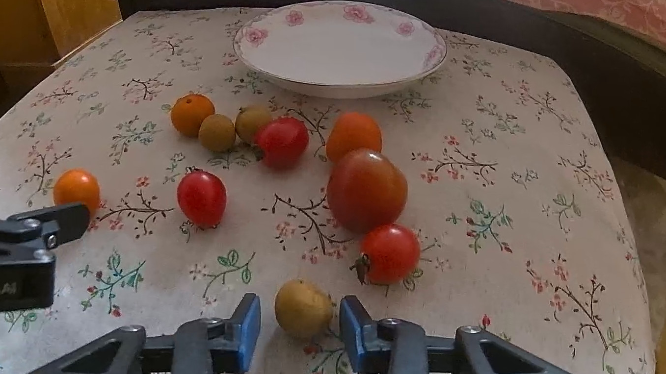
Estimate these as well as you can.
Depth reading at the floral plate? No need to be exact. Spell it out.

Thirty-two centimetres

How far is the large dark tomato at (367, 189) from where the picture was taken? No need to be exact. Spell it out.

Seventeen centimetres

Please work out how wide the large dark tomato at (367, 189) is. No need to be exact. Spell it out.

Four centimetres

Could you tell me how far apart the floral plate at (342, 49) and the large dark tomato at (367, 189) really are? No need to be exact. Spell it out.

Twenty centimetres

